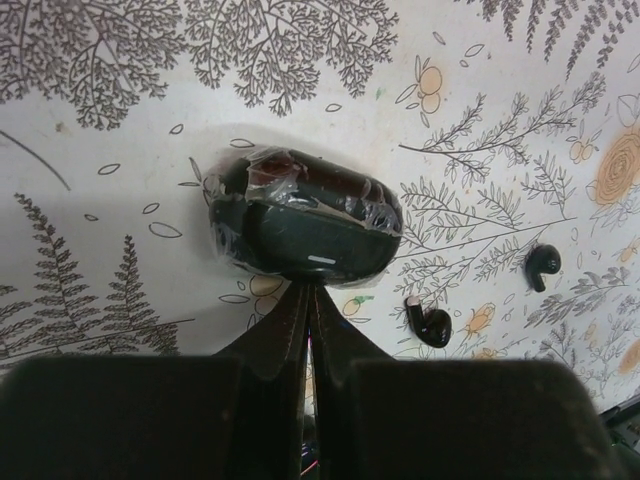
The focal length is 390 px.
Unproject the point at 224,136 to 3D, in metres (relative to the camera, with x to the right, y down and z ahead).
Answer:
(-0.026, -0.032, 0.117)

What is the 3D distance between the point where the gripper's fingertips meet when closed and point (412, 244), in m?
0.052

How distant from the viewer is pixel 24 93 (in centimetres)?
9.3

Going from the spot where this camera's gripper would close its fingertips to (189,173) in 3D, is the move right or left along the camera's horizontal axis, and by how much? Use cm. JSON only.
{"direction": "left", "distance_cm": 3.5}

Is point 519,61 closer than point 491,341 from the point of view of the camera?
Yes

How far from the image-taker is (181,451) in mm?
29

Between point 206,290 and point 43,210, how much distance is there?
0.174 feet

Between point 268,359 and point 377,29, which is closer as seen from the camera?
point 268,359

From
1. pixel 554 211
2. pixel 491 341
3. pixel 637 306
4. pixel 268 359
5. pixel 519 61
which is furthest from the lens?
pixel 637 306

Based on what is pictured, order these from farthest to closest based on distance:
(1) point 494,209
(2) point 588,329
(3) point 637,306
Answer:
(3) point 637,306
(2) point 588,329
(1) point 494,209

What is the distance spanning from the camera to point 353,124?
13.5cm

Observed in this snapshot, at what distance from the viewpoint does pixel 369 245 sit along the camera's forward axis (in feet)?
0.409

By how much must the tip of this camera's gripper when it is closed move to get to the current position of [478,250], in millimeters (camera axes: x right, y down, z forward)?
(83, -15, 42)

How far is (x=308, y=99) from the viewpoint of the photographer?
4.90 inches

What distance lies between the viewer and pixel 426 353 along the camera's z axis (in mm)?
205

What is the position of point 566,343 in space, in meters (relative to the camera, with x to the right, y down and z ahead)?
(0.181, 0.071, 0.276)

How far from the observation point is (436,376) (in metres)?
0.033

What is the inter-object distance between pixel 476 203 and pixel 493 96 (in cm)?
4.6

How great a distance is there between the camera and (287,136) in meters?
0.126

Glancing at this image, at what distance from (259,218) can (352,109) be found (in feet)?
0.181

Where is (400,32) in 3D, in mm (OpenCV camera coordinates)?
(29, -70, 130)

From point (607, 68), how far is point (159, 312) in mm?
224

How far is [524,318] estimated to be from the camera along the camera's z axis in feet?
0.773

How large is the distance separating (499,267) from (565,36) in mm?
108

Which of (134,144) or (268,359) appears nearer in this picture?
(268,359)

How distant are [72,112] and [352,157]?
8.6cm

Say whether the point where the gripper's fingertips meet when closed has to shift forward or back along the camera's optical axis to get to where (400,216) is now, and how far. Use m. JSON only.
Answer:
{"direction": "back", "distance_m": 0.019}
